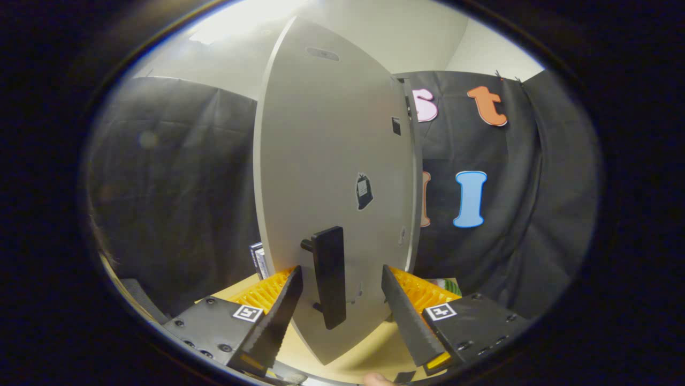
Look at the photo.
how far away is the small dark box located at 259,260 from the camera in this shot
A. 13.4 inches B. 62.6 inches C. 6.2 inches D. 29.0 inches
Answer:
D. 29.0 inches
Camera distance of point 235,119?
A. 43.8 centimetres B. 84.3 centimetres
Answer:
B. 84.3 centimetres
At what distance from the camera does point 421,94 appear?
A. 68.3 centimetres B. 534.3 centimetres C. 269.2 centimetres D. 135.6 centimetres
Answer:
A. 68.3 centimetres
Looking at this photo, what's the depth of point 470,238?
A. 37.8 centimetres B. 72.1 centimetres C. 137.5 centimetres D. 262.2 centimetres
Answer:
B. 72.1 centimetres
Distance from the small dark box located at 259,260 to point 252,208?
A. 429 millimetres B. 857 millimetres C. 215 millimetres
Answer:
A. 429 millimetres
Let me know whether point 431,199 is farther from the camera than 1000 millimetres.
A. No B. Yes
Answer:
A. No
